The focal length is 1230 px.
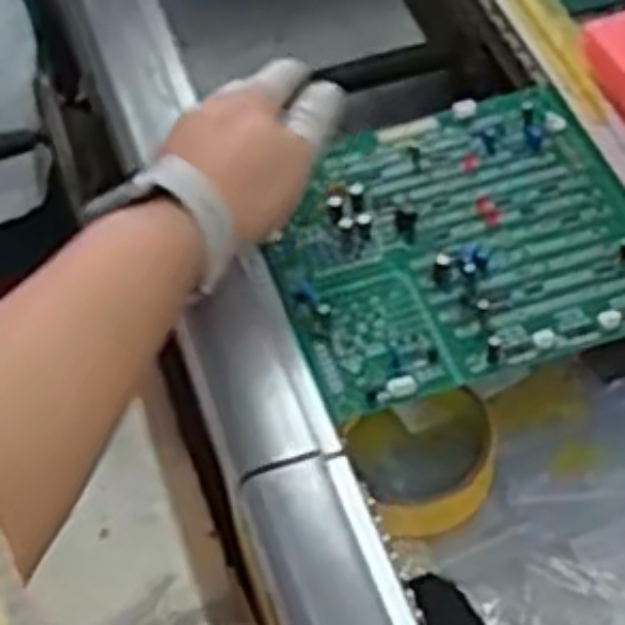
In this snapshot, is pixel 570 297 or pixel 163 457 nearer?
pixel 570 297

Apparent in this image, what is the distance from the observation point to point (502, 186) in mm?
653

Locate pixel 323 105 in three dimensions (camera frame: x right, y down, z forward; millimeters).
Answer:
(5, -98, 598)

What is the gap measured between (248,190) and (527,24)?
0.250 m

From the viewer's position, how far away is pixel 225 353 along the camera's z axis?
58.3cm

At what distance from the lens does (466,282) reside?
0.605 metres

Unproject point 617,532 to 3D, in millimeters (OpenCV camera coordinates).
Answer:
(152, 110, 607)

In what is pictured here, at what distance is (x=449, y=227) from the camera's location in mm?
633

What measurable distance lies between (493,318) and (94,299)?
0.659 ft

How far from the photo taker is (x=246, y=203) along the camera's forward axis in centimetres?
55.5

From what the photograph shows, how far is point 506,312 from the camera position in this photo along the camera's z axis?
0.593m

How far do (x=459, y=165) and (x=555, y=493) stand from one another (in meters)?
0.180

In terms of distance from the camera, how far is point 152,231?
513mm

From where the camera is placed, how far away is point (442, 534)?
1.994ft

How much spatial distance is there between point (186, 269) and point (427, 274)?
0.476 ft

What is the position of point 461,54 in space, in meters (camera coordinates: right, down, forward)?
(0.098, -0.168, 0.827)

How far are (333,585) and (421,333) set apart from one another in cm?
14.7

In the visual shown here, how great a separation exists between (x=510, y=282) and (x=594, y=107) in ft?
0.430

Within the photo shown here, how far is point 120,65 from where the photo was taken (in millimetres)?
734
